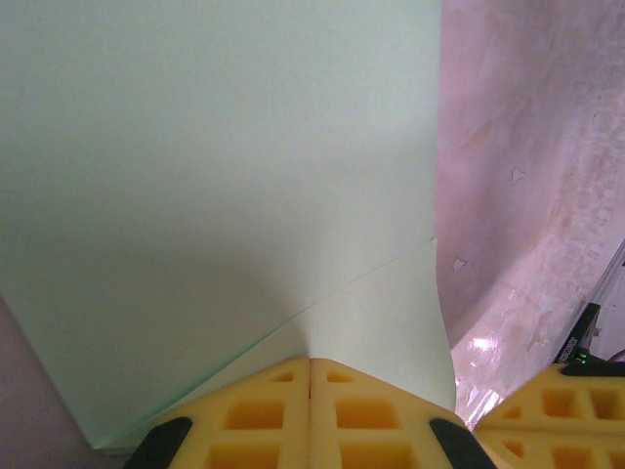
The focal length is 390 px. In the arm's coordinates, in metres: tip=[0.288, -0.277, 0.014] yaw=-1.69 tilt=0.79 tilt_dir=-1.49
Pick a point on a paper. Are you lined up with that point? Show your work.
Paper: pixel (215, 176)
Where the gripper would land if it went straight down: (303, 373)
Error right in the image ~ -0.021 m
Error up in the image ~ 0.051 m
Image right, in the arm's axes = (cos(yaw), sin(yaw)) = (cos(-1.69), sin(-1.69)) = (-0.119, -0.993)
Image up, in the arm's axes = (-sin(yaw), cos(yaw)) = (0.993, -0.119)
Move = error right * image right + error up * image up = -0.021 * (-0.119, -0.993) + 0.051 * (0.993, -0.119) = (0.053, 0.015) m
New position = tip + move = (0.288, -0.277) + (0.053, 0.015) = (0.341, -0.262) m
Distance to move = sqrt(0.053**2 + 0.015**2) = 0.055 m
Lined up (within 0.02 m)? 0.055 >= 0.02, so no
